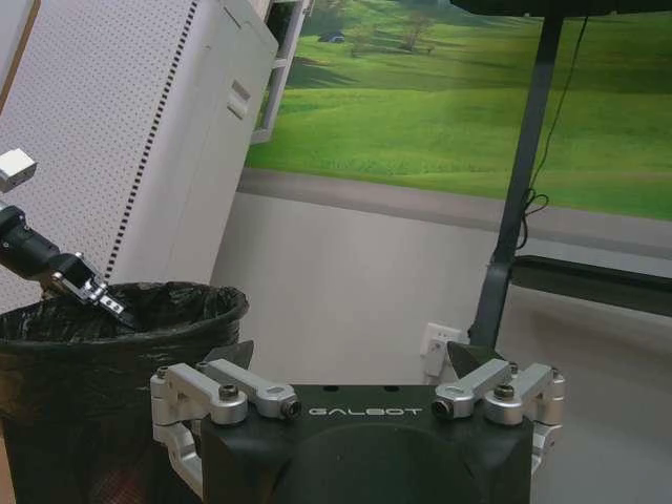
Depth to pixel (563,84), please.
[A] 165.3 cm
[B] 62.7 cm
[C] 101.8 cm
[C] 101.8 cm
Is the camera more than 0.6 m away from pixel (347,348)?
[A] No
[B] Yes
[B] Yes
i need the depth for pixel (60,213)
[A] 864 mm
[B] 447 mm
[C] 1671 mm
[A] 864 mm
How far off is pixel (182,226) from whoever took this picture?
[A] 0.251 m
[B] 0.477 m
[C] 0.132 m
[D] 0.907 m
[D] 0.907 m
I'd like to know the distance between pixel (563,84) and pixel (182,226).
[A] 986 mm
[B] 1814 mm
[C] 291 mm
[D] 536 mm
[A] 986 mm
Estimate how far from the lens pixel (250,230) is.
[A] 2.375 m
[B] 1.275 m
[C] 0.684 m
[B] 1.275 m
